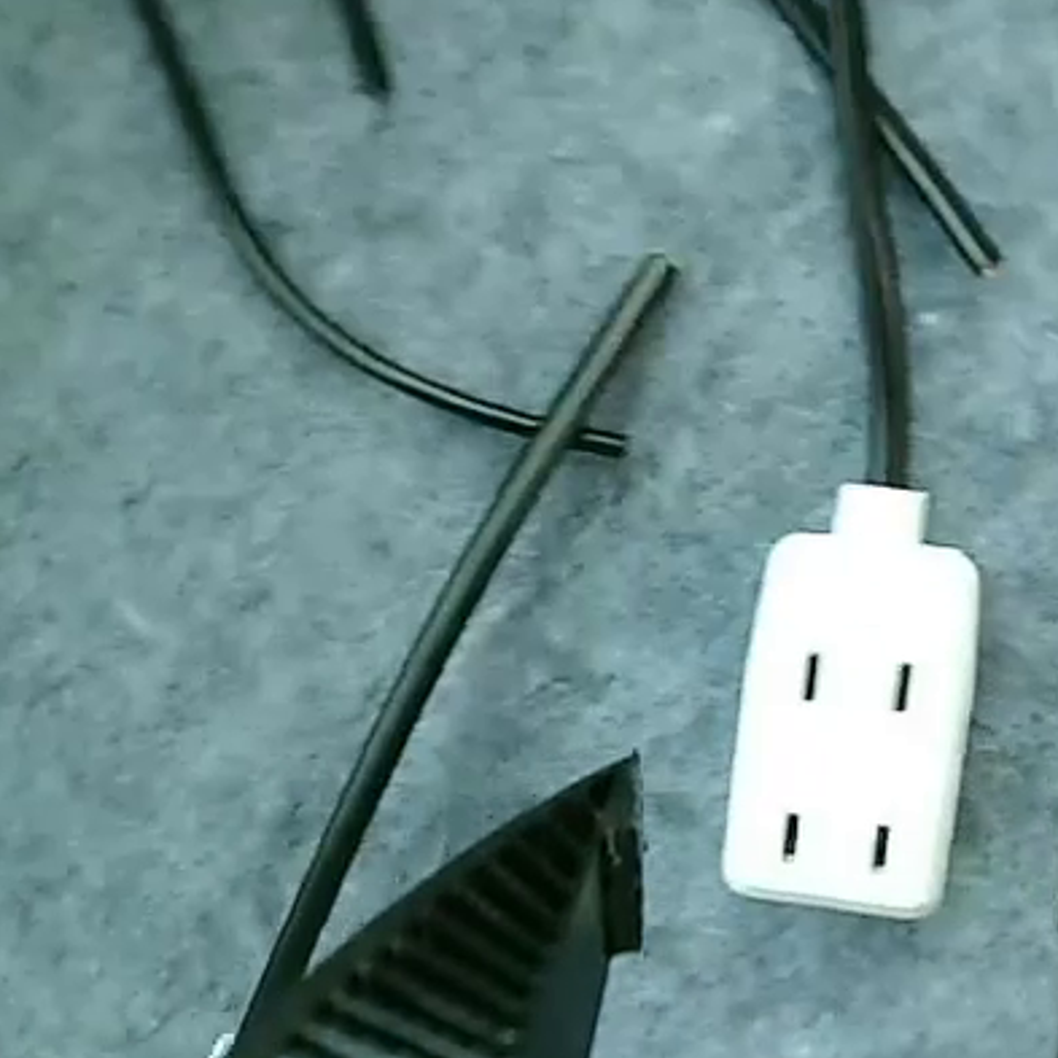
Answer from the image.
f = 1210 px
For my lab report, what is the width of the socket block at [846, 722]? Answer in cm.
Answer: It's about 3.0 cm across.
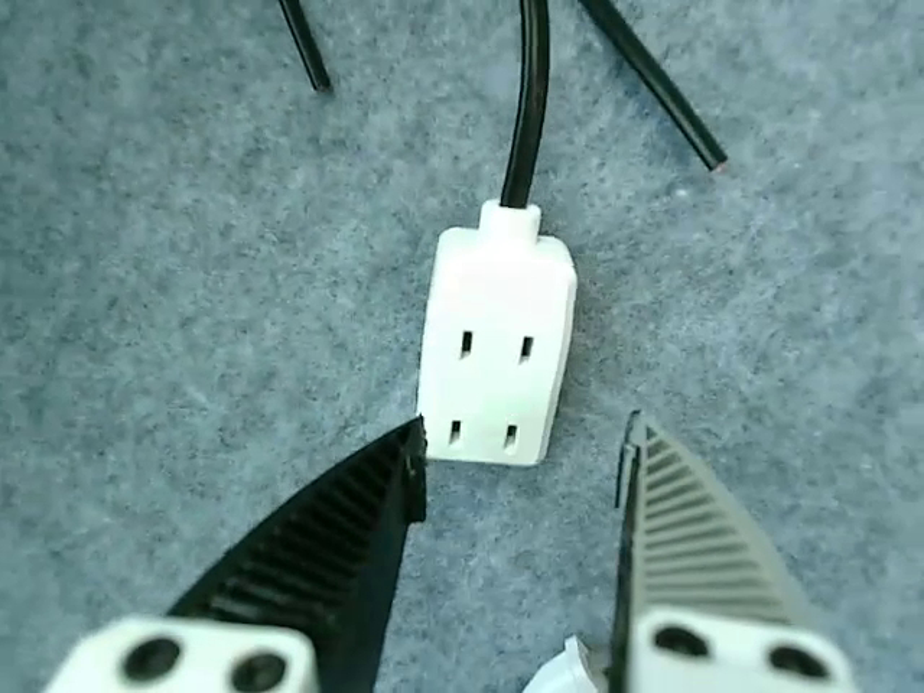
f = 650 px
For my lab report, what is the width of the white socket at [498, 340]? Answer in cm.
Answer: It's about 2.9 cm across.
